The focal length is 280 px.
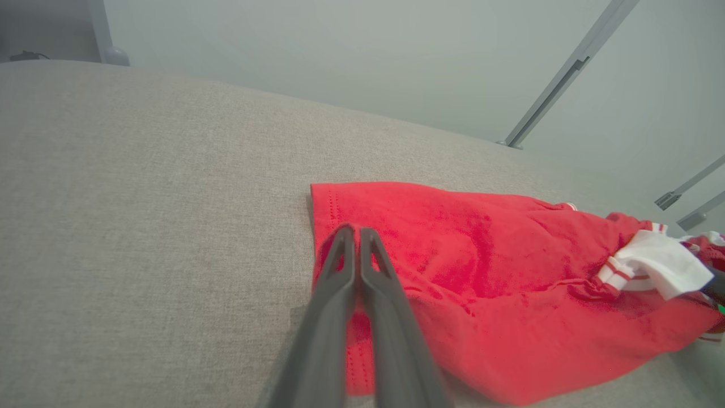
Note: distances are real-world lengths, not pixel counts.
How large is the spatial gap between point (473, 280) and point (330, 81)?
54.5cm

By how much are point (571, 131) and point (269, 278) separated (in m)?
0.948

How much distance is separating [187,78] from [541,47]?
2.306 ft

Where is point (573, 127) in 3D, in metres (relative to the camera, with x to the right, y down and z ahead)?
(0.606, -0.208, 0.785)

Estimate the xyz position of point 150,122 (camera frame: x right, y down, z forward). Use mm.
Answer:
(-176, -64, 229)

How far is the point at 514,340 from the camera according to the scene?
16.8 cm

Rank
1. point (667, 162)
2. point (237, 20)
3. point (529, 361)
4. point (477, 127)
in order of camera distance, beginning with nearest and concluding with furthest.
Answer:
point (529, 361), point (237, 20), point (477, 127), point (667, 162)

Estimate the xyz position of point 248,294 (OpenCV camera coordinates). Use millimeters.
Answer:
(-62, 52, 154)

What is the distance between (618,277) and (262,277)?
0.260m

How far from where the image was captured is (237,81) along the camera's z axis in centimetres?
58.9

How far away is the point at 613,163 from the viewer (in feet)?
3.012

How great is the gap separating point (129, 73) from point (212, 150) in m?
0.158

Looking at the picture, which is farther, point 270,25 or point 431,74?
point 431,74

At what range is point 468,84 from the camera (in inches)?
25.98

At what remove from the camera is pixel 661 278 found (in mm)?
200

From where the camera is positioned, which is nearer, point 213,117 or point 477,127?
point 213,117

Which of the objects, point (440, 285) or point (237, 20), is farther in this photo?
point (237, 20)

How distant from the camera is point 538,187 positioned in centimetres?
35.9

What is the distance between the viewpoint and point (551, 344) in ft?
0.583

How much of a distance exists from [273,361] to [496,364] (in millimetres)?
120

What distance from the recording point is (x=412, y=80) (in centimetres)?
63.6

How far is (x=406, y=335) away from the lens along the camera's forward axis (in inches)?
2.50

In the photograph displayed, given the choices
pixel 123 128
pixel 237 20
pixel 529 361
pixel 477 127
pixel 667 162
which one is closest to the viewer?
pixel 529 361
